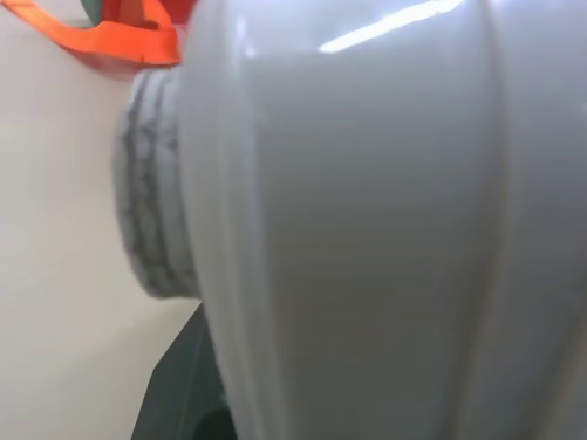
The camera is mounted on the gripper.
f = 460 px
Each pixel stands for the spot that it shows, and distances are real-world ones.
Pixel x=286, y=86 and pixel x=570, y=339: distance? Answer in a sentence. The direct distance between pixel x=286, y=86 and pixel x=570, y=339 works out to 0.044 m.
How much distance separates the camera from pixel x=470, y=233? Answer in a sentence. From the viewpoint of this photo, pixel x=470, y=233 is 0.051 m away.
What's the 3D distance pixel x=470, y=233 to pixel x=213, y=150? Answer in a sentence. In the real scene, pixel x=470, y=233 and pixel x=213, y=150 are separated by 0.030 m, point to point.
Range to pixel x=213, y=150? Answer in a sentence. The distance between the camera and pixel x=213, y=150 comes out to 0.052 m.
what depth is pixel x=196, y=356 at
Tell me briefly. From the lens, pixel x=196, y=356 is about 0.064 m away.
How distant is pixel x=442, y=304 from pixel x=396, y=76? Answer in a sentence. The vector from pixel x=396, y=76 to pixel x=442, y=304 has a length of 0.026 m.
